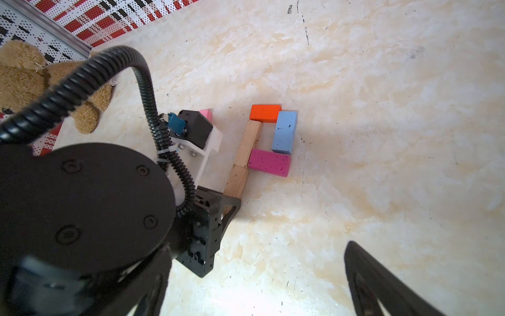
The pink block at [267, 161] width (meters)?
Answer: 0.03 m
Could you tell me how far apart the pink block at [267, 161] and the blue block at [286, 119] really are?
[A] 0.20 m [B] 0.12 m [C] 0.07 m
Answer: [C]
I'd like the real length of the pink block at [267, 161], please.
[A] 0.06 m [B] 0.04 m
Answer: [A]
